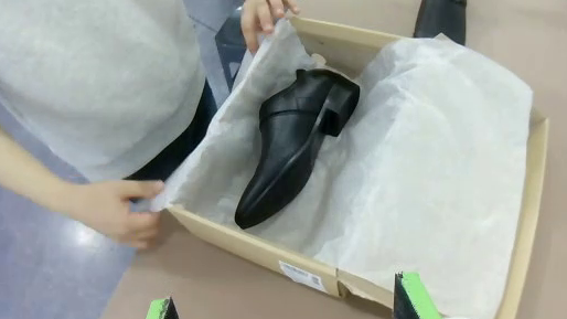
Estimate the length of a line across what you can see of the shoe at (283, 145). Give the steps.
True size ≈ 8.0 cm
Edges: (260, 130), (313, 166)
Apparent size = √((313 - 260)² + (166 - 130)²) = 64 px
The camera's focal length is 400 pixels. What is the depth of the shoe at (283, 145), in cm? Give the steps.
Depth = focal length × true size / apparent size = 400 × 8.0 / 64 = 50.0 cm
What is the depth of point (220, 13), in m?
2.22
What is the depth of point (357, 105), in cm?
55.7
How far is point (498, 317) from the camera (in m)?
0.40
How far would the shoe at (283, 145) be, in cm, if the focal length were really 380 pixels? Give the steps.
Depth = focal length × true size / apparent size = 380 × 8.0 / 64 = 47.5 cm
